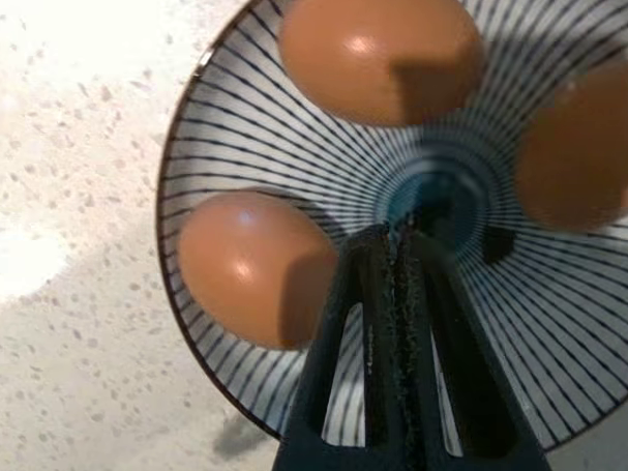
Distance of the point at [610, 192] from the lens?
Approx. 18 cm

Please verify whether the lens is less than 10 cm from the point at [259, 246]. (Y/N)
N

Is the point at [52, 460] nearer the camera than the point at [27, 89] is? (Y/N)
N

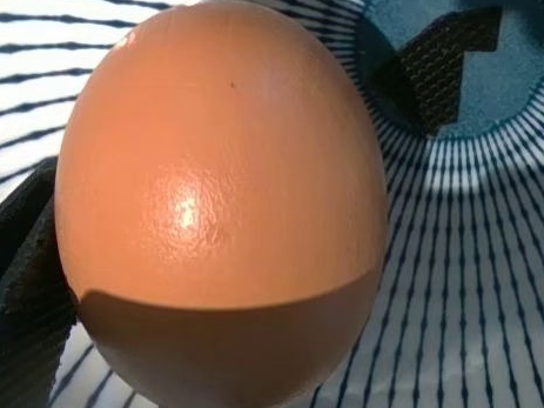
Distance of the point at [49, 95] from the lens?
Approx. 12 cm

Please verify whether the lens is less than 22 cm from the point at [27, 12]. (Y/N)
Y

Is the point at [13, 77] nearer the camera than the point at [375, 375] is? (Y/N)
Y

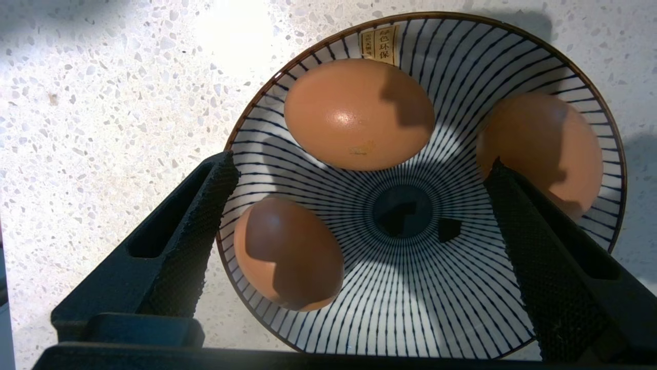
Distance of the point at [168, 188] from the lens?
Approx. 18 cm

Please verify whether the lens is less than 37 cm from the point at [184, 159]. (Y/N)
Y

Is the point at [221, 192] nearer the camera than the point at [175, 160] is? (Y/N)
Y

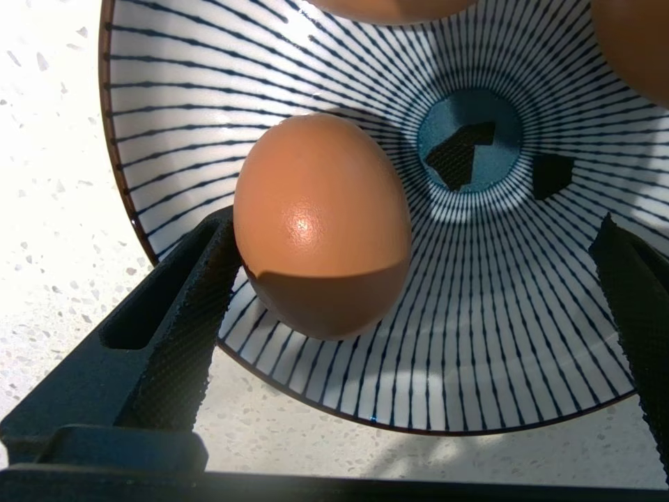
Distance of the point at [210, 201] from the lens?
Approx. 13 cm

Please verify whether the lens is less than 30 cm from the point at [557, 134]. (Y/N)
Y

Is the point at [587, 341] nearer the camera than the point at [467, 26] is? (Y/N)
N

